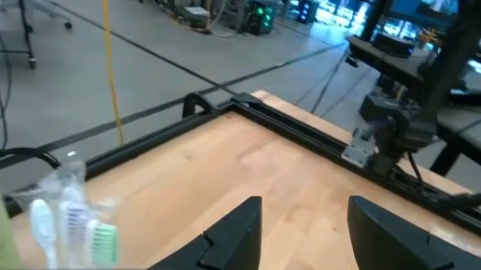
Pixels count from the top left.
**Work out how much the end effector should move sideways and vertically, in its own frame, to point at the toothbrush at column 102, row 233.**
left 10.7 centimeters, down 4.3 centimeters

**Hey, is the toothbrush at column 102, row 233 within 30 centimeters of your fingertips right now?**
yes

